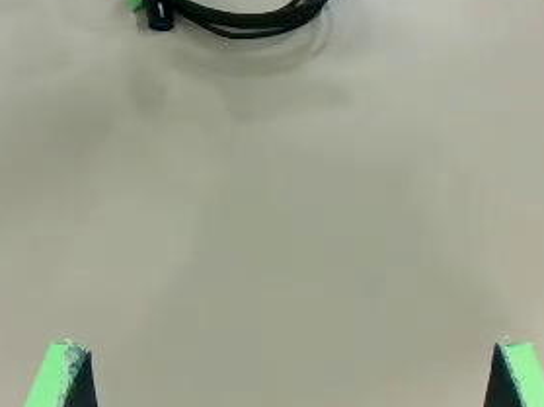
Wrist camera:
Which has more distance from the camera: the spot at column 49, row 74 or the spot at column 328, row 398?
spot at column 49, row 74
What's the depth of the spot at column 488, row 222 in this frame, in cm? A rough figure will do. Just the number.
44
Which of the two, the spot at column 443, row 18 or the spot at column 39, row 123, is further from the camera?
spot at column 443, row 18
